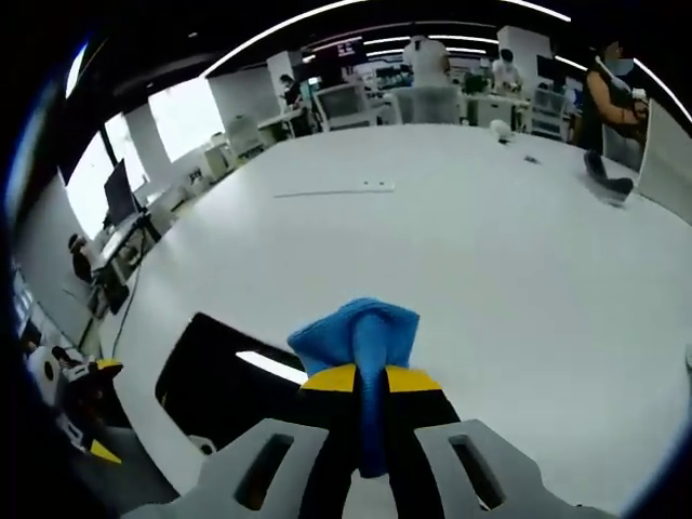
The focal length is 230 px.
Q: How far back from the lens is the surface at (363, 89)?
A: Somewhere near 1.5 m.
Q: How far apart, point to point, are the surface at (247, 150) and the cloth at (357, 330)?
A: About 3.6 m apart.
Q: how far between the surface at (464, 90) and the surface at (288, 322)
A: Somewhere around 3.3 m.
